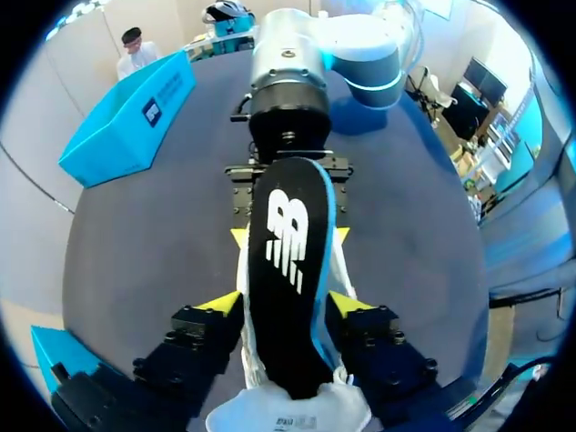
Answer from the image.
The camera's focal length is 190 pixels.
How far off is the point at 411,235 from whoever took this picture, in centimeters? No need to be exact.
=> around 24 cm
Figure out whether the point at 283,189 or the point at 384,294 is nearer the camera.
=> the point at 283,189
Estimate how far from the lens the point at 208,109 is. Report lengths in centimeters. No need to be exact.
=> around 38 cm
Measure how far the point at 411,235 and the point at 208,109 are from each other. Report lengths in centimeters. No need to be exact.
=> around 48 cm
